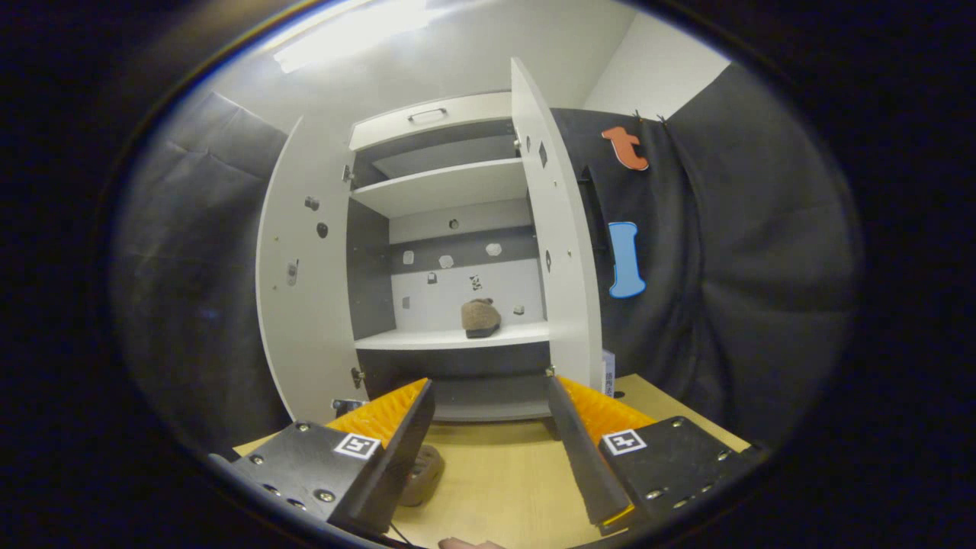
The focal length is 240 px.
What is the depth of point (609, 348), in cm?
83.1
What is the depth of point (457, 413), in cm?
47.1
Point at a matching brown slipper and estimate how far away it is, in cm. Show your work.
Position in the image: (481, 316)
Edges: (460, 319), (500, 316)
Apparent span = √((500 − 460)² + (319 − 316)²) = 40 px
Physical span ≈ 9.1 cm
Distance from the camera = focal length × physical span / apparent span = 240 × 9.1 / 40 = 54.6 cm
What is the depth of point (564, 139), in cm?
83.5
